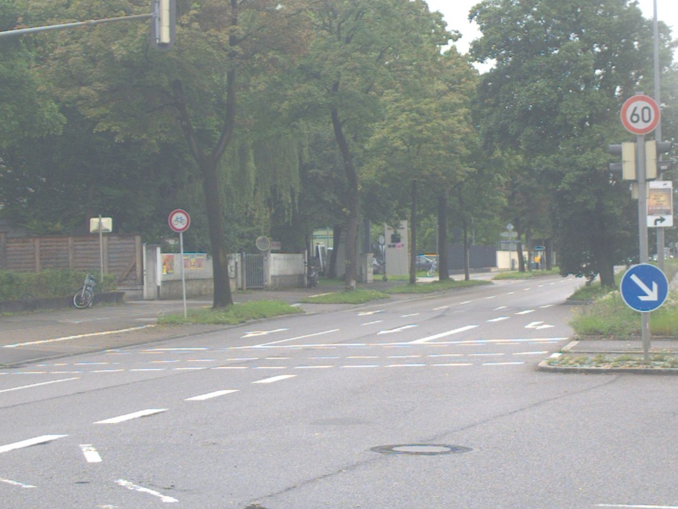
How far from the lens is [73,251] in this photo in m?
70.2

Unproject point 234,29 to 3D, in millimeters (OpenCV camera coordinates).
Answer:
(-2815, -6023, 53300)

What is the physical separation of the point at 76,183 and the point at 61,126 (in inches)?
331

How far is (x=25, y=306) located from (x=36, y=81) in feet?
28.7

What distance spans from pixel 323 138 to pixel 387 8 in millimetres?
8913

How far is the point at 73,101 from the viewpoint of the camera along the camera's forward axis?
61.0 metres

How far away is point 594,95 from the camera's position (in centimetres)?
6002

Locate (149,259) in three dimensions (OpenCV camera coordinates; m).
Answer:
(-6.71, 0.17, 69.65)

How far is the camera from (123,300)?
207ft

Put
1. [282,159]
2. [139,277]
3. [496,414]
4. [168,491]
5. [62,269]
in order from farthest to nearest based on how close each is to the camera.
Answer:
[282,159] > [139,277] > [62,269] > [496,414] > [168,491]

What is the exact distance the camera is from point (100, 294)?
59.9 meters

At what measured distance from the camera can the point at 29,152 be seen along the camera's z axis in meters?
71.1

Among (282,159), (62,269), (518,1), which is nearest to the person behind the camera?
(62,269)

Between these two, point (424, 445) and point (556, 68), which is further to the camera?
point (556, 68)

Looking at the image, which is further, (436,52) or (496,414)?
(436,52)

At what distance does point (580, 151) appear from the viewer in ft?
198

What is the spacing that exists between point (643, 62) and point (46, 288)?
19576 millimetres

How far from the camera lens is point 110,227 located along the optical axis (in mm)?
64326

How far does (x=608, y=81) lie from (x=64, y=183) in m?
20.2

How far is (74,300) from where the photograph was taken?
5831 cm

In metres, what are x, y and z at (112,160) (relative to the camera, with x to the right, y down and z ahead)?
(-7.98, -3.32, 69.61)

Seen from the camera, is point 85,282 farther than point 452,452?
Yes

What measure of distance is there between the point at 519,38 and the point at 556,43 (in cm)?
119
